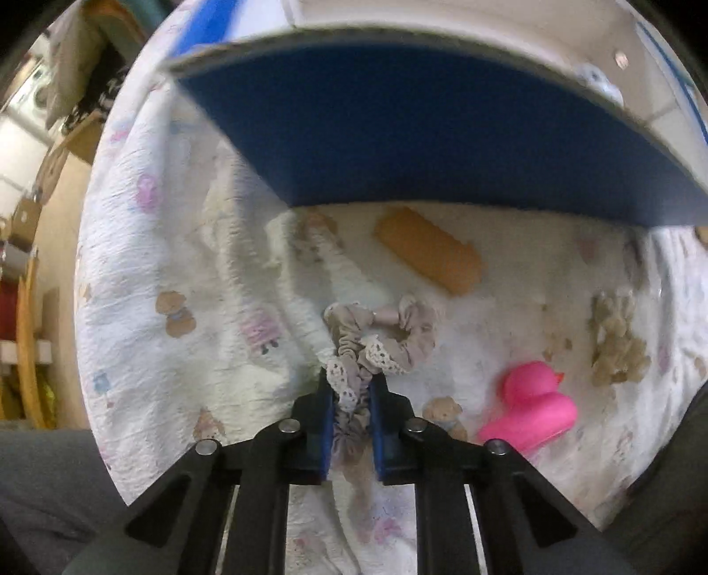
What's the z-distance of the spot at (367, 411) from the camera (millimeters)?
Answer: 102 mm
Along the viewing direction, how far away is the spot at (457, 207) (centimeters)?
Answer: 13.1 cm
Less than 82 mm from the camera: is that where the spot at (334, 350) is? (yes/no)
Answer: no
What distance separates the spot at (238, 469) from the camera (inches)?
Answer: 2.5 in
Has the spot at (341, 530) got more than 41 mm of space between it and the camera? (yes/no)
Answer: yes
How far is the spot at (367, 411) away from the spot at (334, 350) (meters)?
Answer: 0.030 m
